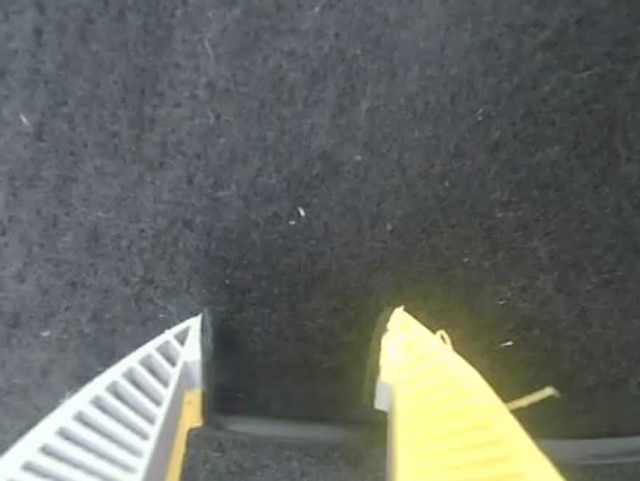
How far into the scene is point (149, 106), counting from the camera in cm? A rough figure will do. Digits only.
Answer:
11
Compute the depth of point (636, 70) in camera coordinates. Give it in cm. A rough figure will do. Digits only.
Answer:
12
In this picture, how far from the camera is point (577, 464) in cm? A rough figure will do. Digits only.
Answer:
14
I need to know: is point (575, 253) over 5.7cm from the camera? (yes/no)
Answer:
yes
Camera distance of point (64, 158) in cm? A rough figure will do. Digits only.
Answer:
11
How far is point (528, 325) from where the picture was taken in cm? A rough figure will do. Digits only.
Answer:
13
